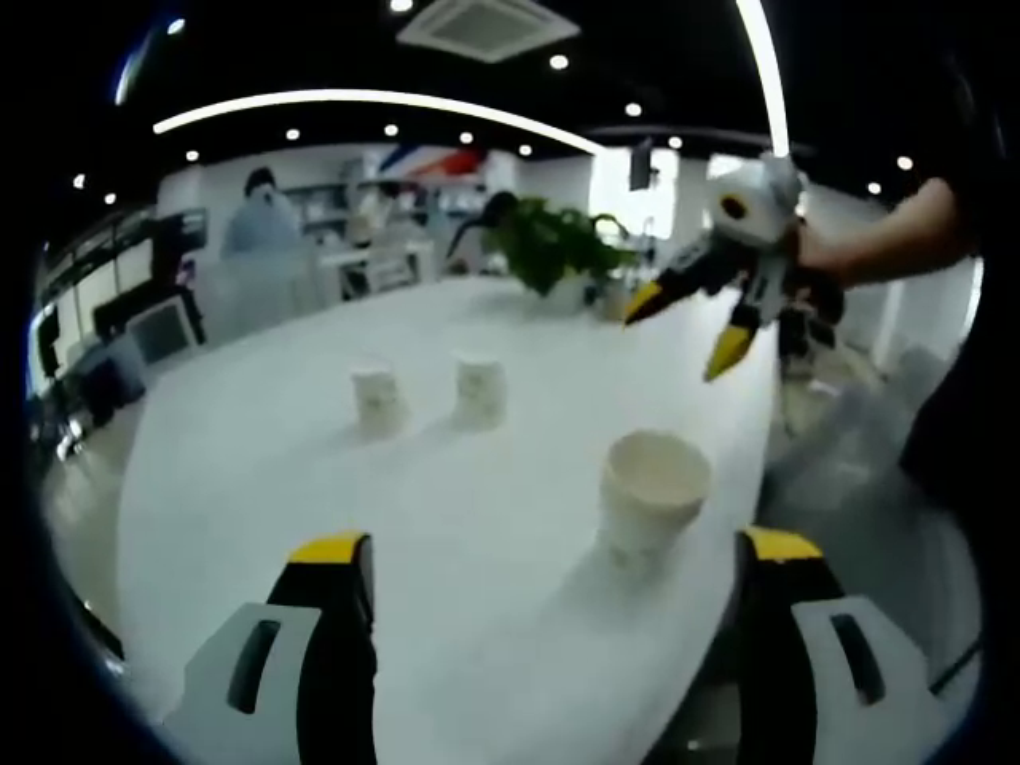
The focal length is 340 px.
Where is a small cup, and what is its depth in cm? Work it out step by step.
Pixel: (480, 410)
Edges: (458, 391), (506, 393)
Span in the image = sqrt((506 - 458)^2 + (393 - 391)^2) = 48 px
Real span: about 5.8 cm
Distance = focal length * real span / span in the image = 340 * 5.8 / 48 = 41.1 cm
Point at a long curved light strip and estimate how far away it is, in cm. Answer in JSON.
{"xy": [483, 110], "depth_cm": 323.3}
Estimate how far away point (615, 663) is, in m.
0.171
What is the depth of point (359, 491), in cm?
29.7
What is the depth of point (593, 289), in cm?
87.6
